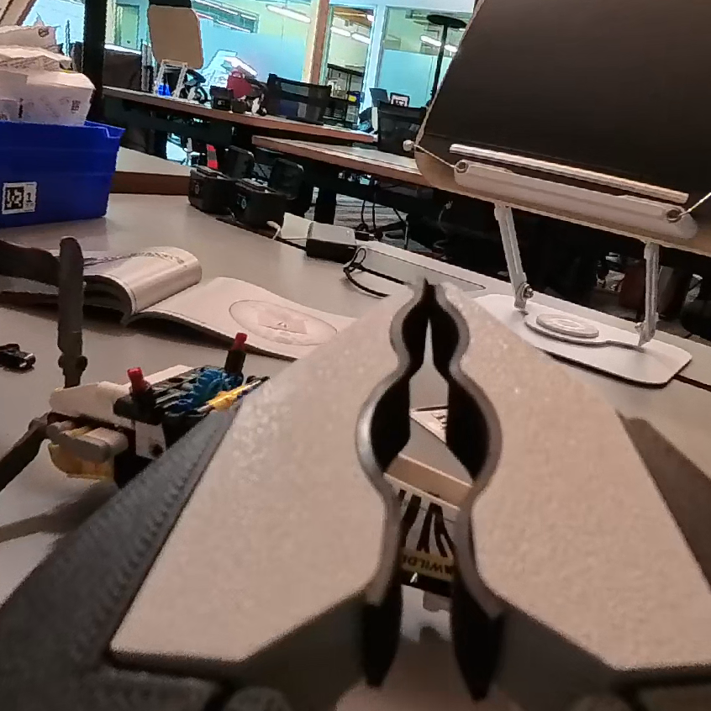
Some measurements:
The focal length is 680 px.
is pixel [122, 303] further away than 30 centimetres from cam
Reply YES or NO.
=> YES
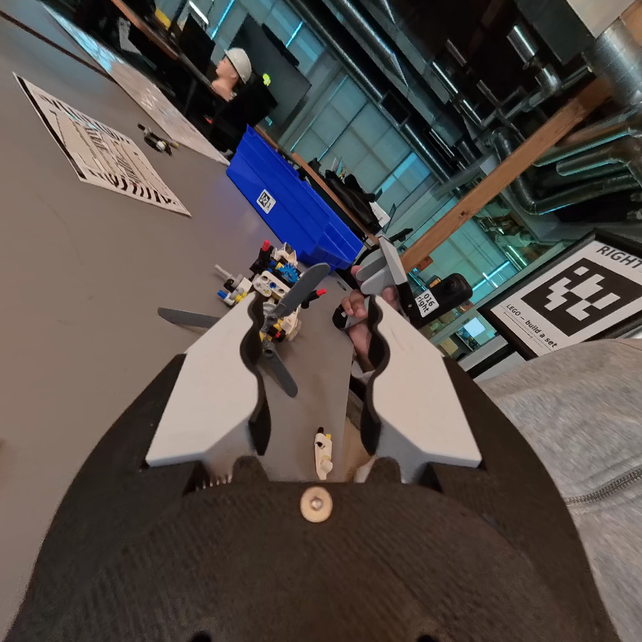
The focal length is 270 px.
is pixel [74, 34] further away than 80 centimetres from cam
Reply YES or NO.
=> NO
